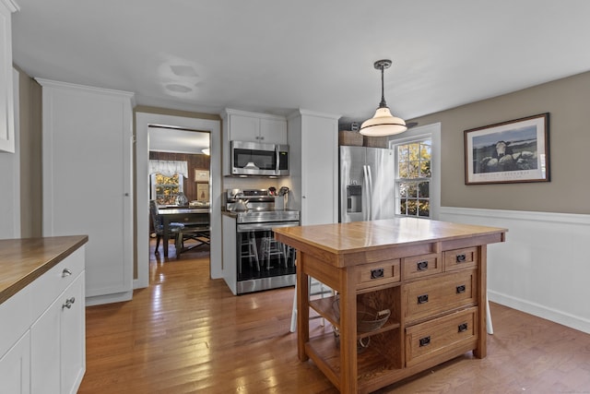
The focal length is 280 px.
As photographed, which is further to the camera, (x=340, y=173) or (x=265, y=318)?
(x=340, y=173)

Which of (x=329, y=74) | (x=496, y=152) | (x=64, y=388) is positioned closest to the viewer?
(x=64, y=388)

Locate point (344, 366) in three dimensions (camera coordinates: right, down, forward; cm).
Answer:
(27, 92, 152)

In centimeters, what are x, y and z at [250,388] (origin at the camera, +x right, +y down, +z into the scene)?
(-27, 115, 169)

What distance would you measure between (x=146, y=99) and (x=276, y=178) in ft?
6.24

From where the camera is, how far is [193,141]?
6.29m

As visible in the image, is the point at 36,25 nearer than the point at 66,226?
Yes

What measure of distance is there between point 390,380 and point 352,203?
2548 mm

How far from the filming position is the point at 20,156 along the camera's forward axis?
2414 mm

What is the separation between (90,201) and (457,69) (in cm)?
366

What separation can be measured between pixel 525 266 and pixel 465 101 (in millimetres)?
1859

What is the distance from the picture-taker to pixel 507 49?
2055 mm

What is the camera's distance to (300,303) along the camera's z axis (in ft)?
6.32

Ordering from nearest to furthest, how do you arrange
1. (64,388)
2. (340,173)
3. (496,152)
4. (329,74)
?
1. (64,388)
2. (329,74)
3. (496,152)
4. (340,173)

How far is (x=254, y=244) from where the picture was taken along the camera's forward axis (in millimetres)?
3363

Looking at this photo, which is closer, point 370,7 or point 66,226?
point 370,7

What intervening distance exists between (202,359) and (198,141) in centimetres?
509

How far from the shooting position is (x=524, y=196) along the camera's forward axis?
9.28 feet

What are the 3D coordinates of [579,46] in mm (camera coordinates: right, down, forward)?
(2017, -1066, 2000)

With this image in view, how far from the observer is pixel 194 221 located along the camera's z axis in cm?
552

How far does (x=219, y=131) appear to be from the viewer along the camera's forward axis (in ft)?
12.6

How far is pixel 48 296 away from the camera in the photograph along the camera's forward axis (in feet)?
3.89

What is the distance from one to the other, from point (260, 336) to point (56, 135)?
2679mm
